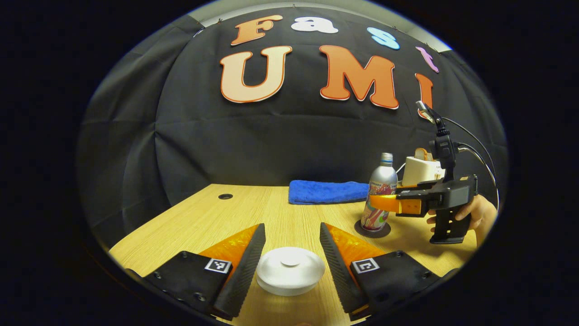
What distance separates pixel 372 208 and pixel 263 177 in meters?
0.48

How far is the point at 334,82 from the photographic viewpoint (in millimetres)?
470

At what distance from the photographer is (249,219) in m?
0.37

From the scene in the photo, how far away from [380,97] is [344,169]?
39.2 cm

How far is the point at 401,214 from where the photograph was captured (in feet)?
0.62

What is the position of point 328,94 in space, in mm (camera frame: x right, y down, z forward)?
(136, -316, 494)

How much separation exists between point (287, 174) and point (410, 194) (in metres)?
0.51

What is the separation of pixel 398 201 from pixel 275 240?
262 mm

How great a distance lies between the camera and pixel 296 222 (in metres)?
0.36

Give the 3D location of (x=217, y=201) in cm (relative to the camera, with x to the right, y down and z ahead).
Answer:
(-27.7, 14.8, 47.6)

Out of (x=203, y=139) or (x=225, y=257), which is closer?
(x=225, y=257)

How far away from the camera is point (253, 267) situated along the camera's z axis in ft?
0.29

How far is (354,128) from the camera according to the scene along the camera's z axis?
0.53 meters

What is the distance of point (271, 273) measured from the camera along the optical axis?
131mm

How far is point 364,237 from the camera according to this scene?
0.867ft

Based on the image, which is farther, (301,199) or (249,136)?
(249,136)

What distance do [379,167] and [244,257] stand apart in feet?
0.98

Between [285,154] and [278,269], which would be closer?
[278,269]

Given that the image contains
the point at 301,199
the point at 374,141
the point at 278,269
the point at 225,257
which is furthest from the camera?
the point at 374,141

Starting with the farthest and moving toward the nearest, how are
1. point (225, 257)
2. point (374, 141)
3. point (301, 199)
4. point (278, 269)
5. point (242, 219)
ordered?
point (374, 141), point (301, 199), point (242, 219), point (278, 269), point (225, 257)

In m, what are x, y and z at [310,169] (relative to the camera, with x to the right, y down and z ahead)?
(0.072, 0.013, 0.614)

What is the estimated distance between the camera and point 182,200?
59.7 centimetres

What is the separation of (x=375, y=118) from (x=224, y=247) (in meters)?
0.64
